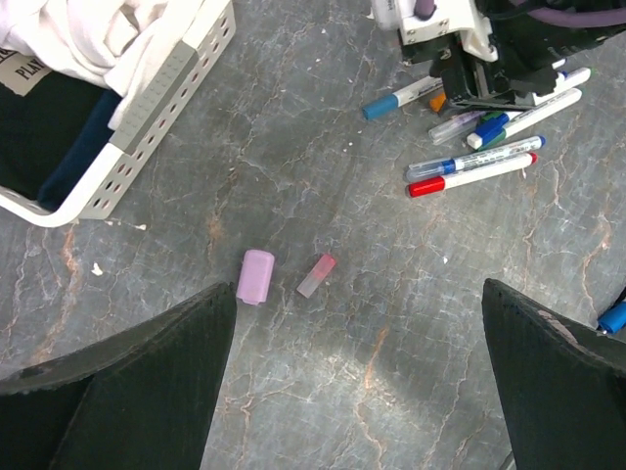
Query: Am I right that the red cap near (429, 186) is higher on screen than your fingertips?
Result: Yes.
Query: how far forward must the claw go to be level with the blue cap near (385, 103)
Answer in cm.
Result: Looks like 24.2 cm.
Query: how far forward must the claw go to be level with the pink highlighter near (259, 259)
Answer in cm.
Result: Looks like 12.0 cm.
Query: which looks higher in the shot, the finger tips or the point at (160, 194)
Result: The point at (160, 194) is higher in the shot.
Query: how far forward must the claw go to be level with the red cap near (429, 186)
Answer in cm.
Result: Looks like 18.7 cm.
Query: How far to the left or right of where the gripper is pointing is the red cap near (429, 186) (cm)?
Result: Probably 6.2 cm right.
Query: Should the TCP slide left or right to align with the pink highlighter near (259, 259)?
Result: The pink highlighter near (259, 259)? left.
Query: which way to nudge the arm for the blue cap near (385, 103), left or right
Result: Should be right.
